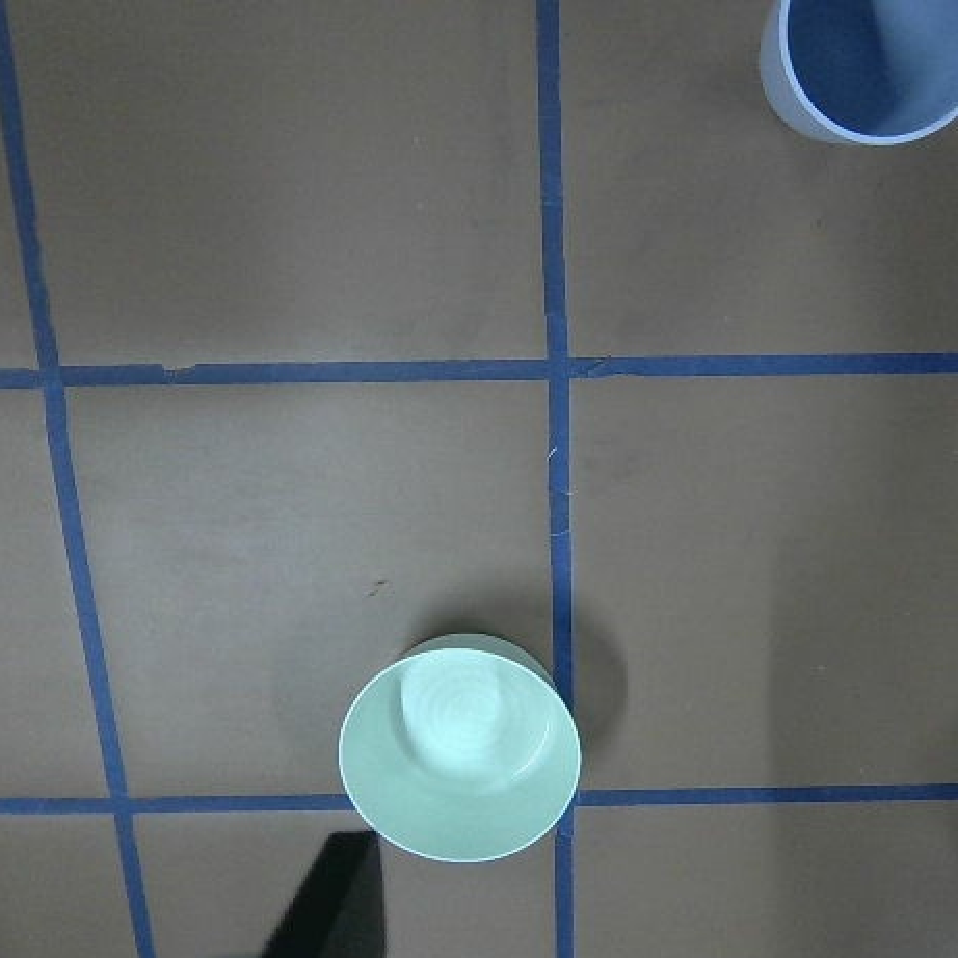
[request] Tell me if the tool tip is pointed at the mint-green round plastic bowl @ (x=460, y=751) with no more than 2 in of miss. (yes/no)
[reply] No
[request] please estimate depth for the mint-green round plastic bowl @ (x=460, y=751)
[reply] About 20.6 in
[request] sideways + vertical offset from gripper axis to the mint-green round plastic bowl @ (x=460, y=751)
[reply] Left 3.5 in and down 4.5 in
